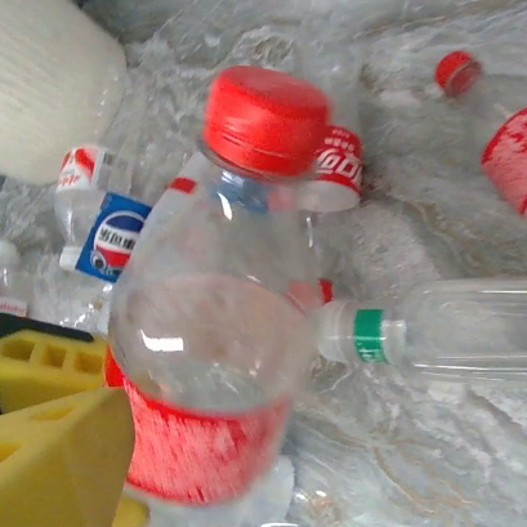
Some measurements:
If objects were handed over in order from the top of the image to the bottom, which of the green label near (367,338) or the red cap near (459,70) would be handed over last?
the green label

Which way does the green label near (367,338) slide in the picture if it's pulled toward the red cap near (459,70), left or right?
right

Suppose a light puff of air blows the green label near (367,338) slightly toward the camera's left. Do the green label near (367,338) and the red cap near (459,70) end up further apart or closer together?
further apart

Which is safer from a crop that removes the top part of the photo, the red cap near (459,70) or the green label near (367,338)?
the green label

